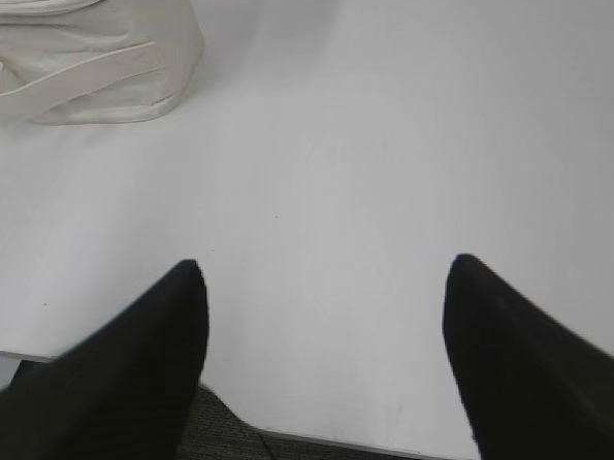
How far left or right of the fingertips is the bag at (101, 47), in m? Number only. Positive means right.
-0.161
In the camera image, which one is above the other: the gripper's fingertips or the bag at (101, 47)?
the bag at (101, 47)
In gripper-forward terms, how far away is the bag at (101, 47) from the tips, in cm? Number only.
29.2
